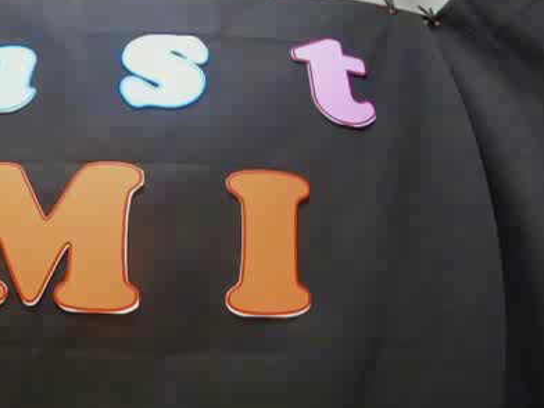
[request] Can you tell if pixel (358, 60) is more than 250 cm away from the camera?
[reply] No.
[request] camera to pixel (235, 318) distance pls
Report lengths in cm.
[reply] 77.8 cm.
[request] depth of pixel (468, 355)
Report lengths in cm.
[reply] 76.6 cm.
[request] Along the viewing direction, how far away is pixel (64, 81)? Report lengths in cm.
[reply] 90.5 cm.
